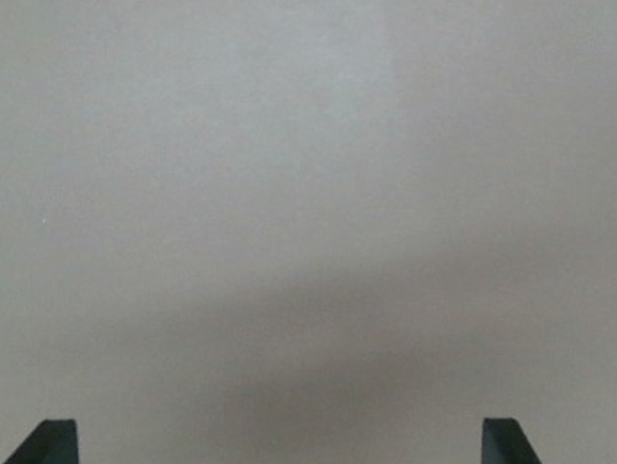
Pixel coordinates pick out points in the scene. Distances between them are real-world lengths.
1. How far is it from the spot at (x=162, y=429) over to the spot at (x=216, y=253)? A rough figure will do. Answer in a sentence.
The distance from the spot at (x=162, y=429) to the spot at (x=216, y=253) is 13 centimeters.
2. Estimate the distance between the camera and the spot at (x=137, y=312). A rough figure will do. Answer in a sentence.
Along the camera's viewing axis, the spot at (x=137, y=312) is 50 centimeters out.
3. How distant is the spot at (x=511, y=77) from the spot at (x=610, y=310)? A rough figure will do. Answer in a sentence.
The real-world distance between the spot at (x=610, y=310) and the spot at (x=511, y=77) is approximately 19 centimeters.
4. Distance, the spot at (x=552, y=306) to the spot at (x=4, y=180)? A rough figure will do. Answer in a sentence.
The straight-line distance between the spot at (x=552, y=306) and the spot at (x=4, y=180) is 41 centimeters.
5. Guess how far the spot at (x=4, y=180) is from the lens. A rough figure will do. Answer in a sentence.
The camera sees the spot at (x=4, y=180) at a depth of 49 centimeters.
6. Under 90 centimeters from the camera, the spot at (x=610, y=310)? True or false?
True.
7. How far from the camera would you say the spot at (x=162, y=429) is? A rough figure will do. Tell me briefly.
The spot at (x=162, y=429) is at a depth of 51 centimeters.
